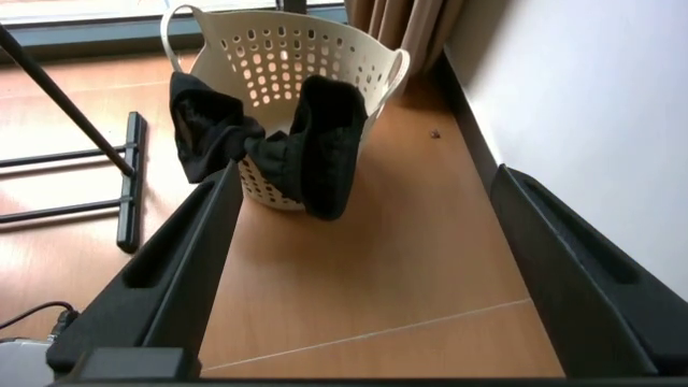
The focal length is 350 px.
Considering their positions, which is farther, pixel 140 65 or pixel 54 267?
pixel 140 65

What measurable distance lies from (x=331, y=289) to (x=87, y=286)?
542 mm

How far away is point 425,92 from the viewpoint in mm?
1190

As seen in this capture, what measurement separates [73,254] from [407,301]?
0.778m

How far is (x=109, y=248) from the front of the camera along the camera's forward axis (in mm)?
804

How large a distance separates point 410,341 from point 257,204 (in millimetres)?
495

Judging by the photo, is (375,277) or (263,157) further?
(375,277)

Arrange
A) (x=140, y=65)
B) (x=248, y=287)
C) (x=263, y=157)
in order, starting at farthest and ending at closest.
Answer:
(x=140, y=65) > (x=248, y=287) > (x=263, y=157)

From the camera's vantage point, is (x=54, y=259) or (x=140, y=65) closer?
(x=54, y=259)

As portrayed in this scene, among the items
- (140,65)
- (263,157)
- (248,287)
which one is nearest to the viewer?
(263,157)

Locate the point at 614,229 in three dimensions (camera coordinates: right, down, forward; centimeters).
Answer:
(52.6, 6.8, 66.4)

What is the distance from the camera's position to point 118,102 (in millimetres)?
998

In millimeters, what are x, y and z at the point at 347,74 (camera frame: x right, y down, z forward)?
(14, -284, 825)

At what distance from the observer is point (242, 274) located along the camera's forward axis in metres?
0.803

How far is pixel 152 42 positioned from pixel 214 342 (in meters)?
0.923

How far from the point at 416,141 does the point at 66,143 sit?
983 millimetres

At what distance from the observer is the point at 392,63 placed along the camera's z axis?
0.686 m

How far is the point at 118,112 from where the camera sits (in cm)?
98.3

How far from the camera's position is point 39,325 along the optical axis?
0.721 m

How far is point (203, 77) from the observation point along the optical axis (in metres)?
0.741

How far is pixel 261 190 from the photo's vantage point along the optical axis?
2.618 ft

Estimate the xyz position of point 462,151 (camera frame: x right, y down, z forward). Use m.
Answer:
(0.363, -0.130, 1.044)

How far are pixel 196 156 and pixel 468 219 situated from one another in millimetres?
689
